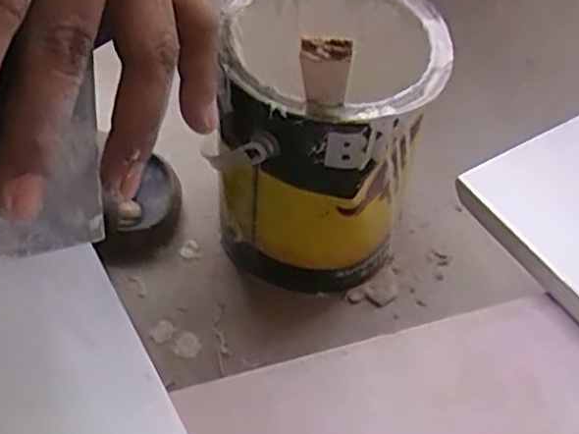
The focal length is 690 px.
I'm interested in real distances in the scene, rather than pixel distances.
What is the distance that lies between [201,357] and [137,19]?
36.8 cm

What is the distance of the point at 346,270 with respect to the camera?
555 millimetres

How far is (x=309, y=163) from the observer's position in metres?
0.457

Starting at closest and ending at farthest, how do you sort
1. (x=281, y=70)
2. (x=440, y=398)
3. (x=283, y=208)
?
1. (x=440, y=398)
2. (x=283, y=208)
3. (x=281, y=70)

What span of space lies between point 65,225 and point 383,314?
37.3cm

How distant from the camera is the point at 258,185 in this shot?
49.5cm

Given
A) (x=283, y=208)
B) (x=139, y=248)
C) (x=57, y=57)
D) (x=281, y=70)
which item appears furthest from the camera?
(x=139, y=248)

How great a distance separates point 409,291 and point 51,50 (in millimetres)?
437

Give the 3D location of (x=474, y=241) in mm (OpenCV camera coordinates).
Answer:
(168, 22, 636)

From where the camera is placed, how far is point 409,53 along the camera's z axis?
0.492 meters

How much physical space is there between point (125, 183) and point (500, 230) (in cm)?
27.9

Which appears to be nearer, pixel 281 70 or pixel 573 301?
pixel 573 301

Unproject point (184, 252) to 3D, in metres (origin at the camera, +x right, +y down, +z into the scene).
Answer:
(-0.091, 0.031, 0.600)

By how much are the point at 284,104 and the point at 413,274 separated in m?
0.241

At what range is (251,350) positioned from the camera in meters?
0.543

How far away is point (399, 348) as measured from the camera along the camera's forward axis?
0.397 m

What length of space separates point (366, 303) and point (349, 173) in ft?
0.519

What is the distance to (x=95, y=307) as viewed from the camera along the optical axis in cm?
38.3

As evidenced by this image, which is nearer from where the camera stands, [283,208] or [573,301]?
[573,301]

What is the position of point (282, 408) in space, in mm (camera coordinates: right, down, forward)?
(-4, 101, 369)

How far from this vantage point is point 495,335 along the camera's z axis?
405 mm

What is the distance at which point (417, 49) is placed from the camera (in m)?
0.489

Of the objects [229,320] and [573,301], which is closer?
[573,301]
